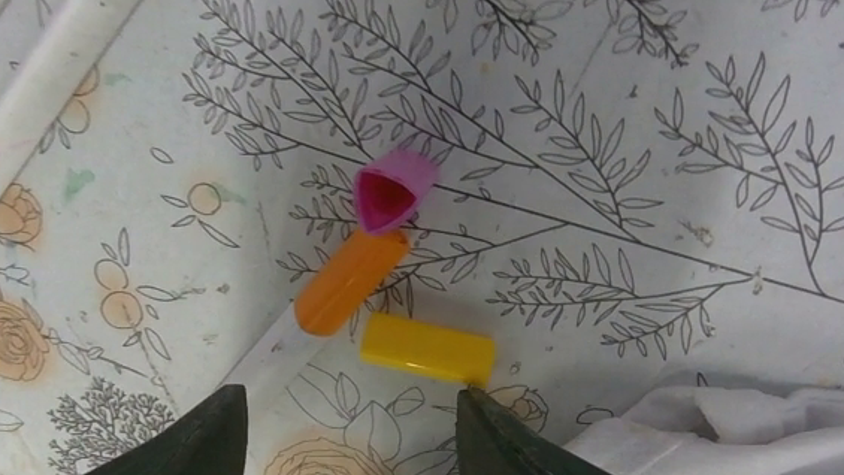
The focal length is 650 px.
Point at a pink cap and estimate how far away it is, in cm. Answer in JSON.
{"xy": [393, 181], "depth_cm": 12.0}
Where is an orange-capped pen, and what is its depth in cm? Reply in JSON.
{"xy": [368, 257], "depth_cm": 14.6}
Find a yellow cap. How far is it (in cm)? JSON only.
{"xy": [438, 353], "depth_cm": 15.0}
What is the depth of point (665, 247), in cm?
13.8
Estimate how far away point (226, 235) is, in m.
0.161
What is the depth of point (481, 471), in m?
0.116
